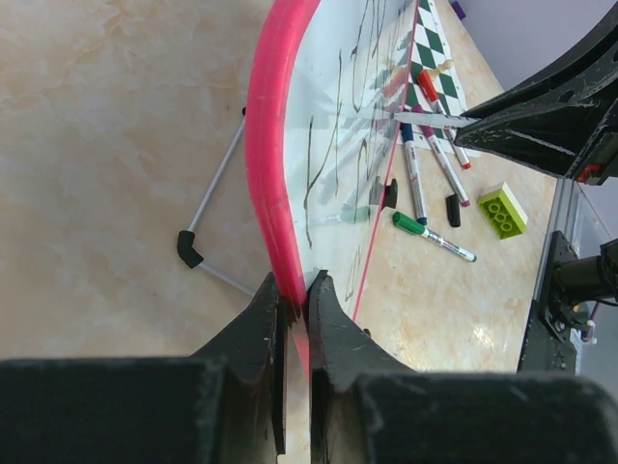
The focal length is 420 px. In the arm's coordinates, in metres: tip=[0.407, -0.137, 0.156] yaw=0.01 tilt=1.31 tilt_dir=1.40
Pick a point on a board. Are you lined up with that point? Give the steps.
Board: pixel (332, 52)
Going straight down, the gripper lands at: (167, 334)
Offset right in the image ~ -0.027 m, ignoring height (the point only appears right of the landing spot because of the viewpoint)
Offset up in the image ~ 0.045 m
Image right, in the arm's axes = (cos(yaw), sin(yaw)) = (cos(0.01), sin(0.01)) = (1.000, 0.010)
Image up, in the arm's axes = (-sin(yaw), cos(yaw)) = (-0.010, 1.000)
Move = offset right * image right + offset up * image up = -0.027 * (1.000, 0.010) + 0.045 * (-0.010, 1.000) = (-0.027, 0.045) m
Goal = tip + move = (0.407, -0.137) + (-0.027, 0.045) = (0.380, -0.092) m
Distance to move = sqrt((-0.027)**2 + 0.045**2) = 0.052 m
Lined up (within 0.02 m)? 0.052 >= 0.02, so no
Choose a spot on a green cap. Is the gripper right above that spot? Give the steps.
Green cap: pixel (401, 219)
Going straight down, the gripper lands at: (167, 334)
Offset right in the image ~ 0.229 m
Offset up in the image ~ 0.136 m
Image right, in the arm's axes = (cos(yaw), sin(yaw)) = (cos(0.01), sin(0.01)) = (1.000, 0.010)
Image up, in the arm's axes = (-sin(yaw), cos(yaw)) = (-0.010, 1.000)
Move = offset right * image right + offset up * image up = 0.229 * (1.000, 0.010) + 0.136 * (-0.010, 1.000) = (0.228, 0.138) m
Goal = tip + move = (0.407, -0.137) + (0.228, 0.138) = (0.635, 0.001) m
Distance to move = sqrt(0.228**2 + 0.138**2) = 0.267 m
Lined up (within 0.02 m)? 0.267 >= 0.02, so no
